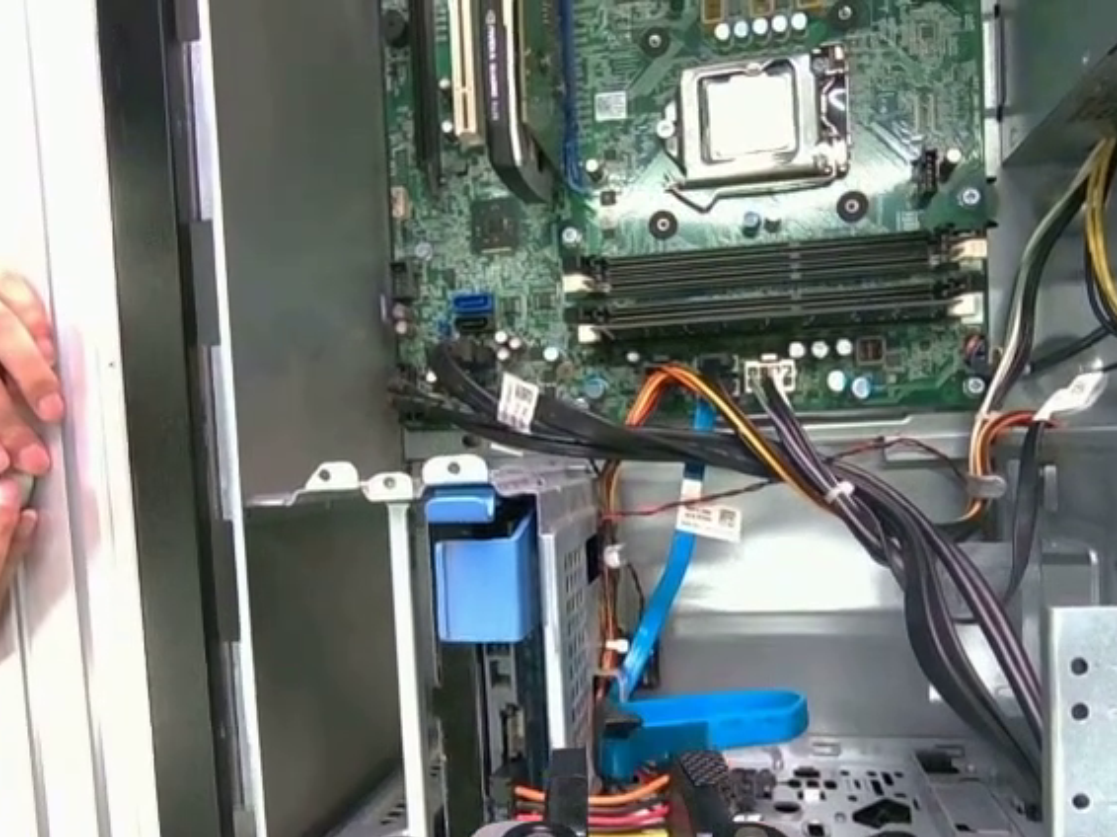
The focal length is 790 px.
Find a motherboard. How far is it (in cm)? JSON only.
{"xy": [737, 188], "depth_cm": 31.7}
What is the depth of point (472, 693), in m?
0.208
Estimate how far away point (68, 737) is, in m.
0.421
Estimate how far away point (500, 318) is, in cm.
34.0
